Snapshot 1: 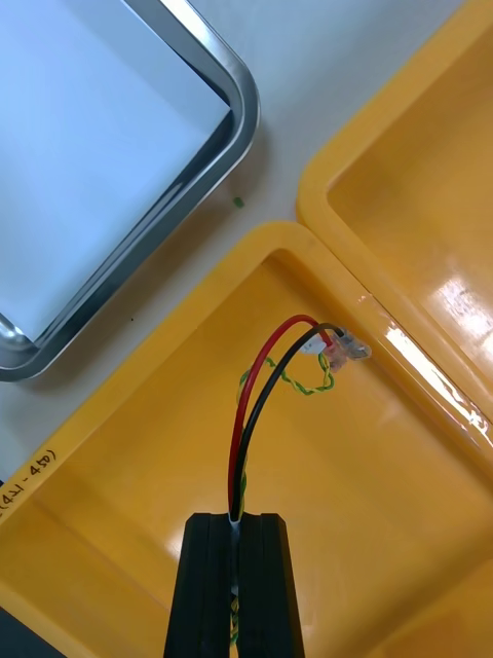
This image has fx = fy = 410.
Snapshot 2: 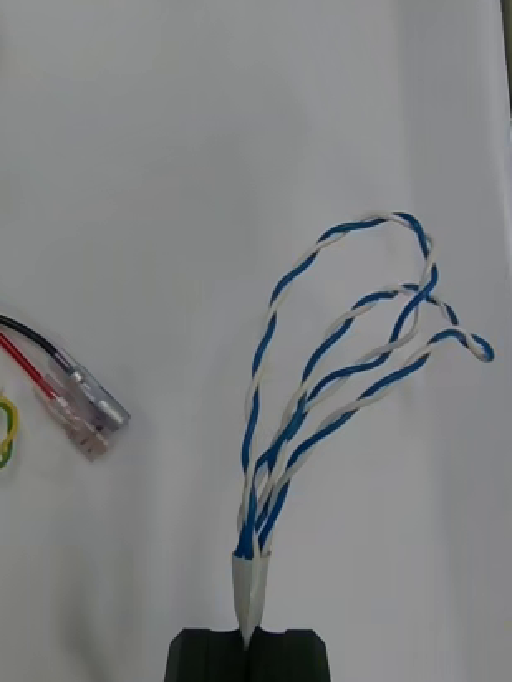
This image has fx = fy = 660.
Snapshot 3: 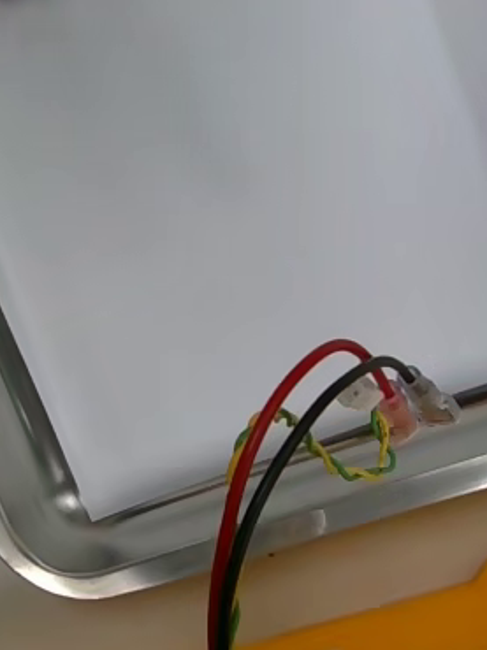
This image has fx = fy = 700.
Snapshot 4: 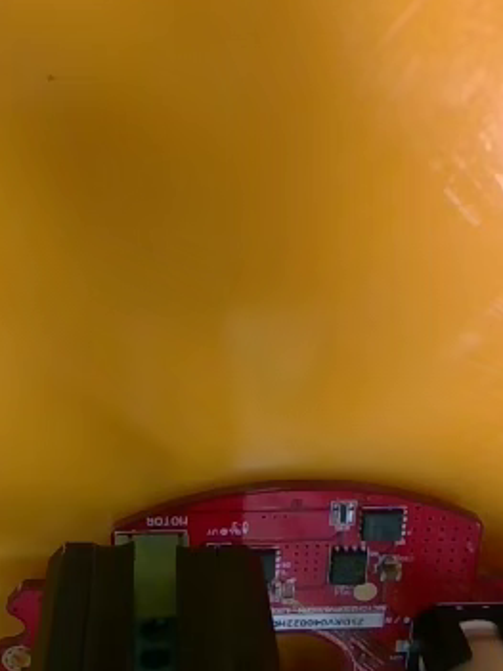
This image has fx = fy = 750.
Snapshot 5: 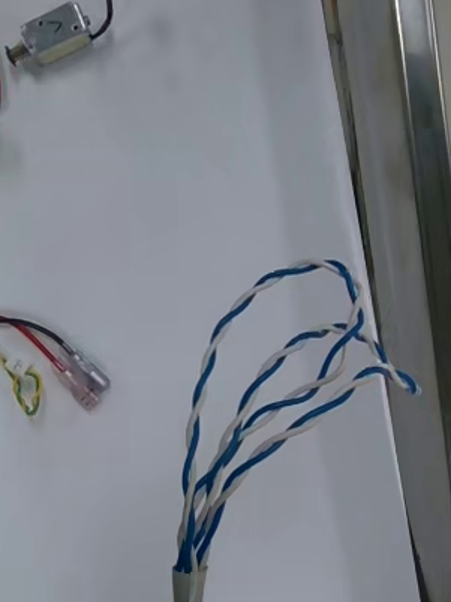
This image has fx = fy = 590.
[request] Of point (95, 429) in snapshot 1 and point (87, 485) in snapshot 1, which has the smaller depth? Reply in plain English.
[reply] point (95, 429) in snapshot 1
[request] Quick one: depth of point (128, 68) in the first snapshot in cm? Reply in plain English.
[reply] The depth is 25.4 centimetres.
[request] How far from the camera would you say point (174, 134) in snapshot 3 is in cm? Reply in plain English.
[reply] The camera is 24.9 centimetres from point (174, 134) in snapshot 3.
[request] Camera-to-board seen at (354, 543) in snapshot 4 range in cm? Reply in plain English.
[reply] It's about 11.9 centimetres away.
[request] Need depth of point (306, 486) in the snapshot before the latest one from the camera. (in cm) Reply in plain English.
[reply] Its depth is about 11.2 centimetres.
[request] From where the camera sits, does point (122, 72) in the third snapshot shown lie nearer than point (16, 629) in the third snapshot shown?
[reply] yes
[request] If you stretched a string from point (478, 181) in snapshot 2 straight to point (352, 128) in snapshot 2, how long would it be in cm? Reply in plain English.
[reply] I'd say 3.2 centimetres.
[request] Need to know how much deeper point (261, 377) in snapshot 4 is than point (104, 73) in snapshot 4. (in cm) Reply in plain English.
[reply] 2.8 centimetres more distance.
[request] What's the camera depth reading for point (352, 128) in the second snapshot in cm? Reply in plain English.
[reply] Estimated at 14.7 centimetres.
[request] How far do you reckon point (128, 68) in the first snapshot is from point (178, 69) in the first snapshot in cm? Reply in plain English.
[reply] Roughly 3.2 centimetres.
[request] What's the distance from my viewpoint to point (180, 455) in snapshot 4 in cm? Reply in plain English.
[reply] About 10.6 centimetres from the camera.
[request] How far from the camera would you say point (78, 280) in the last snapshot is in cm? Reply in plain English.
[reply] It's about 21.1 centimetres away.
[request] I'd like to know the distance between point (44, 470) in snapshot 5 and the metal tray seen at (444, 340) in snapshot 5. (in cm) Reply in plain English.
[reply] About 14.6 centimetres, straight-line.
